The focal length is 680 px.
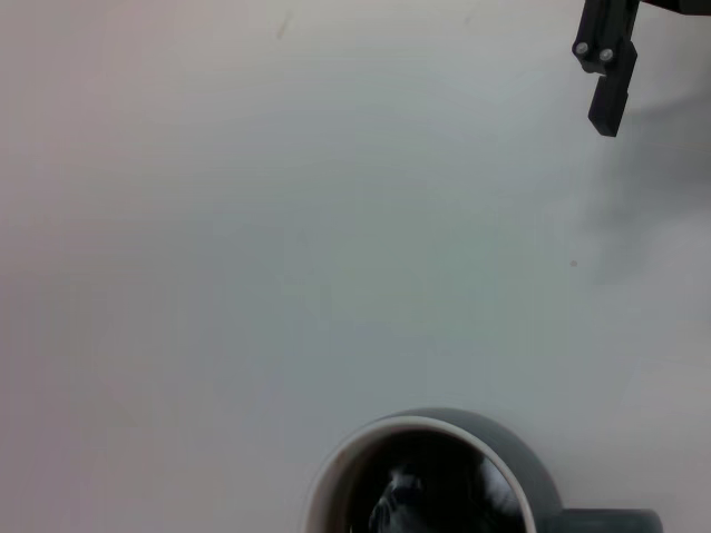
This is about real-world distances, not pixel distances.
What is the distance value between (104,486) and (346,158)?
0.216 metres

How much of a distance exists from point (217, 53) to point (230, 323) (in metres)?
0.169

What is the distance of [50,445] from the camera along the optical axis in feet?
1.234

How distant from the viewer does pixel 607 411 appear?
292 mm

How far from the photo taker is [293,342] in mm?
347

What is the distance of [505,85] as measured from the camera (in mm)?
349

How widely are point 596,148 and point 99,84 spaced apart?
307 millimetres

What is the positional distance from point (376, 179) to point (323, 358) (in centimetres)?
9.8

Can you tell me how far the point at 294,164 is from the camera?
0.376 metres

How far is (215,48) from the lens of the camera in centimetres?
41.6

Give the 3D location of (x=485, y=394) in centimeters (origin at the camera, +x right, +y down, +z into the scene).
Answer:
(5.9, 5.8, 31.0)

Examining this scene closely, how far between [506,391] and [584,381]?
3.3 cm

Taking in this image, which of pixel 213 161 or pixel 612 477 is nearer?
pixel 612 477

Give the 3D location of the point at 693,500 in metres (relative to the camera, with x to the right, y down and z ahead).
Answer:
(0.134, 0.093, 0.273)

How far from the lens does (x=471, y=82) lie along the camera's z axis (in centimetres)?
35.5

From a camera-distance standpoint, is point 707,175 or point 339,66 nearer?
point 707,175

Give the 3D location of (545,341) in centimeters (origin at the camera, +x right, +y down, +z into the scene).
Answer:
(8.6, 3.4, 30.8)

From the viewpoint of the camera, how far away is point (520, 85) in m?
0.346

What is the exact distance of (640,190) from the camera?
31.3cm

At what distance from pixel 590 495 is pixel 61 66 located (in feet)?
1.337

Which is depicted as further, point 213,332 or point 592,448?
point 213,332
